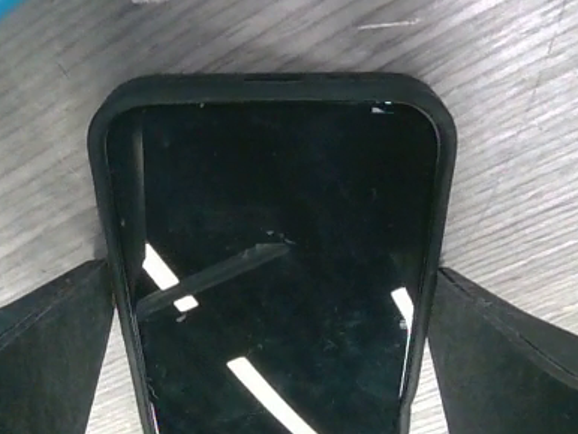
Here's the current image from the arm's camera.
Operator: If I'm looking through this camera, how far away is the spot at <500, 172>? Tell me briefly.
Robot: The spot at <500, 172> has a depth from the camera of 13.5 cm.
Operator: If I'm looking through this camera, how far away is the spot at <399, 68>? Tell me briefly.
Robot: The spot at <399, 68> has a depth from the camera of 12.1 cm.
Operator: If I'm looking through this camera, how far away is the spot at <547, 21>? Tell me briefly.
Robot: The spot at <547, 21> has a depth from the camera of 11.6 cm.
